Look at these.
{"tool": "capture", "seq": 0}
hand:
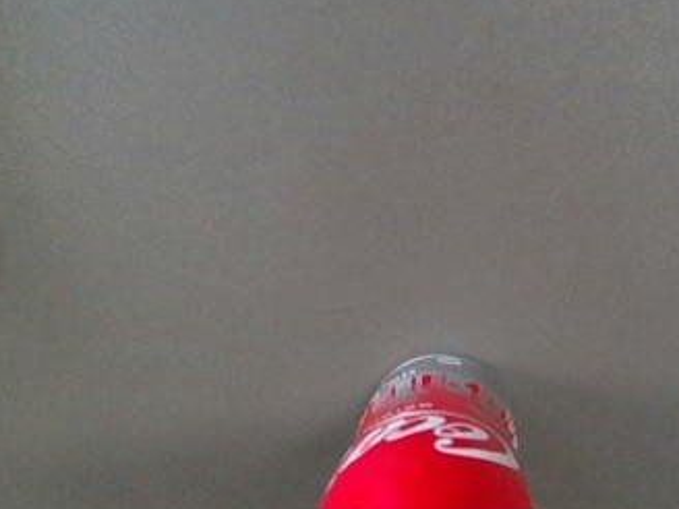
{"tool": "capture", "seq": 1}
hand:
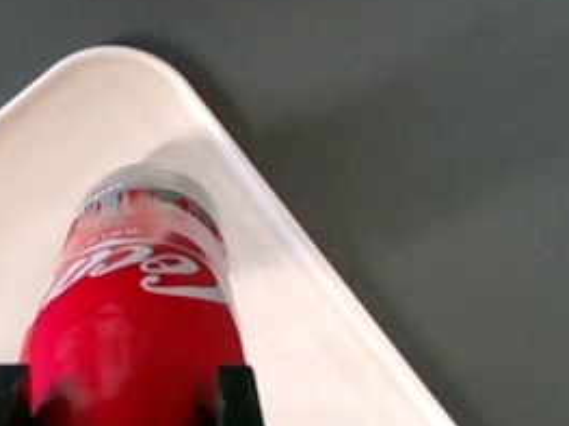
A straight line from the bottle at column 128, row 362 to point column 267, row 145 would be 6 inches long.
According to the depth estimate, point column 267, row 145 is 12 inches from the camera.
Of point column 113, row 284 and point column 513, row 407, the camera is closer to point column 113, row 284.
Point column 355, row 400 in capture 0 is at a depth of 11 inches.
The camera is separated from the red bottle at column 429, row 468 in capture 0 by 7 inches.
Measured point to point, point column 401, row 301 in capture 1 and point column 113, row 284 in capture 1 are 7 inches apart.
